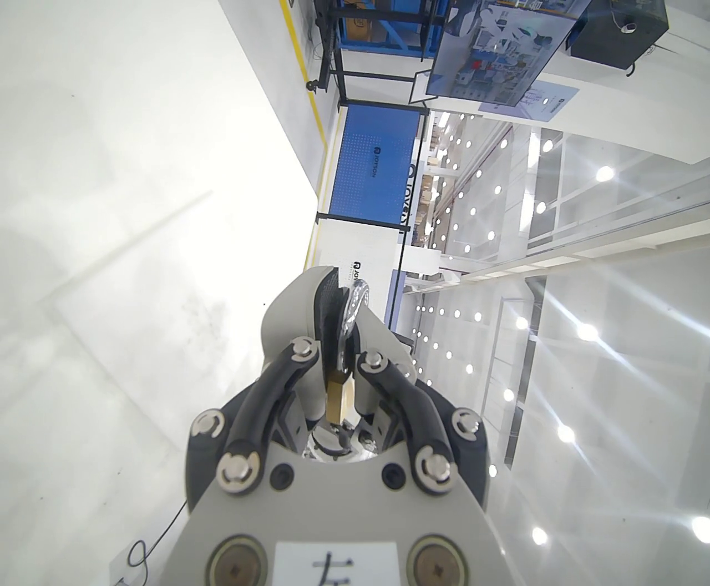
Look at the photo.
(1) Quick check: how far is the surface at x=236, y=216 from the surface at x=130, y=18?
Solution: Close to 21.8 centimeters.
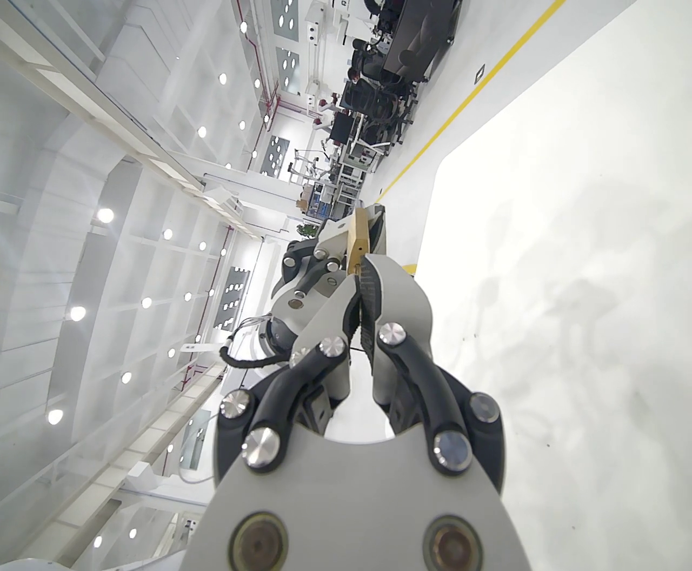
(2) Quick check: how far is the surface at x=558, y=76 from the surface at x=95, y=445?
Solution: Close to 576.1 centimeters.
